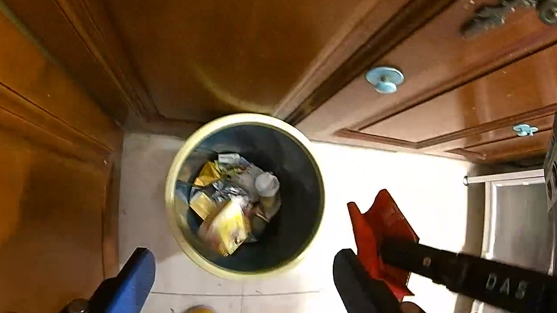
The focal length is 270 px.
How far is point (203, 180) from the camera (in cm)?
56.0
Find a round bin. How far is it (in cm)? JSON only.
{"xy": [265, 140], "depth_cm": 46.2}
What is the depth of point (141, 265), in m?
0.102
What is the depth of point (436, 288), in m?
0.693
